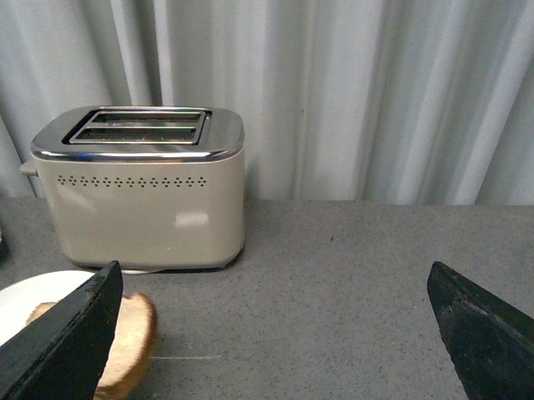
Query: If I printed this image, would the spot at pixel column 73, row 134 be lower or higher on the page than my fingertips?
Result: Higher.
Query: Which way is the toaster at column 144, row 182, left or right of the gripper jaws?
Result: Left.
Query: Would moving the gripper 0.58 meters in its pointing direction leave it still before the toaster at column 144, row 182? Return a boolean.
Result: False
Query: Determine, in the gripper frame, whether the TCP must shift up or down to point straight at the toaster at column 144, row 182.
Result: Down.
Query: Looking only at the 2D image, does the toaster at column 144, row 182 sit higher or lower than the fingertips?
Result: Higher.
